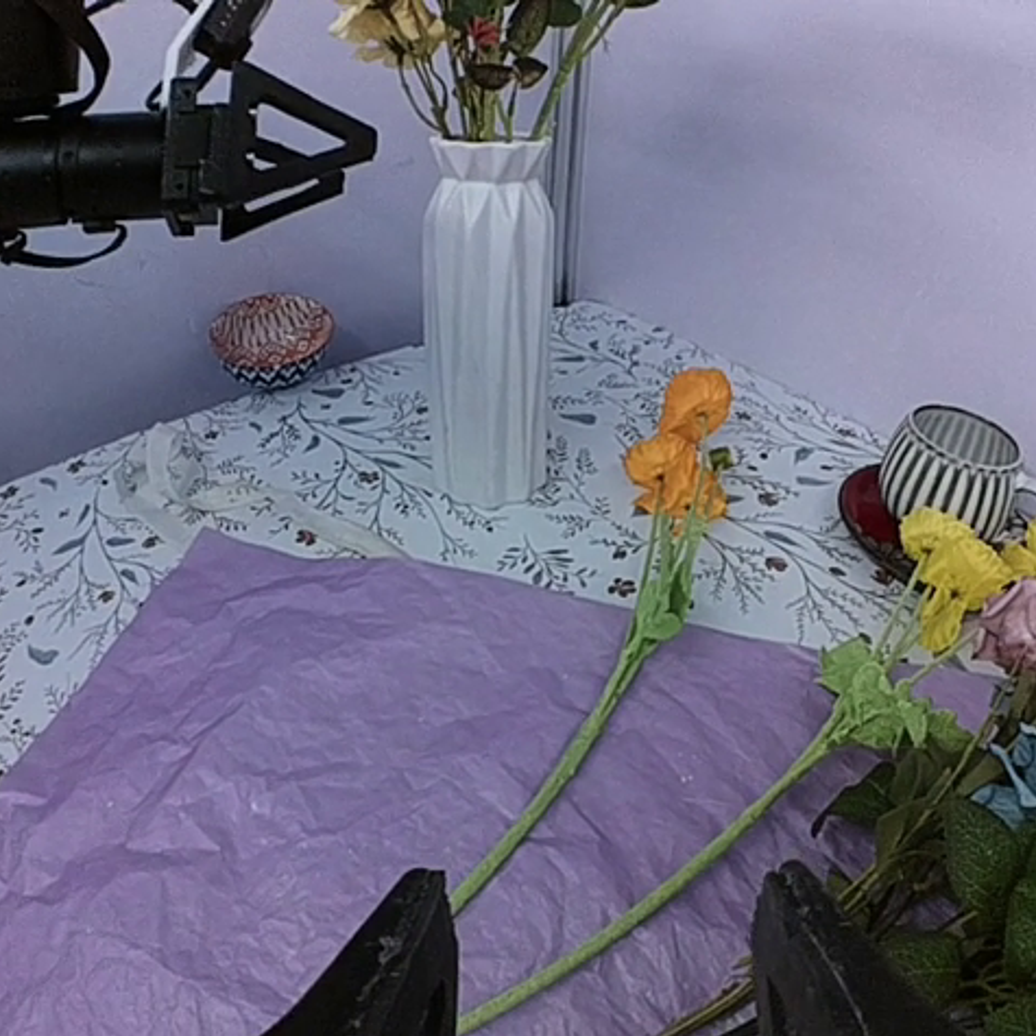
Were the grey striped mug and the orange flower seen at (x=701, y=393) swapped, would the camera then see the orange flower seen at (x=701, y=393) to the right or left of the grey striped mug?
Options: right | left
right
If the photo were rotated 360 degrees, which side would the grey striped mug end up on, left or right?
Options: right | left
right
Splitting the image with a vertical line between the orange flower seen at (x=701, y=393) and the white vase, is the white vase in the right or left part?
Options: right | left
left
If you read the image row by row starting at the bottom edge, which of the white vase or the grey striped mug comes up first?
Options: the white vase | the grey striped mug
the grey striped mug
